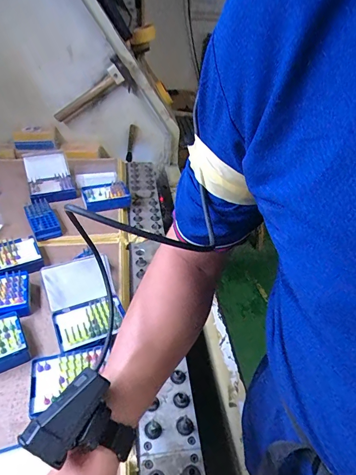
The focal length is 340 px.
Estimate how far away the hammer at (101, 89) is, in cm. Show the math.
Opposite edges: (58, 121), (120, 59)
True size parallel to the image plane ≈ 25.1 cm
Apparent size = √((120 - 58)² + (121 - 59)²) = 88 px
Depth = focal length · true size / apparent size = 340 · 25.1 / 88 = 97.0 cm
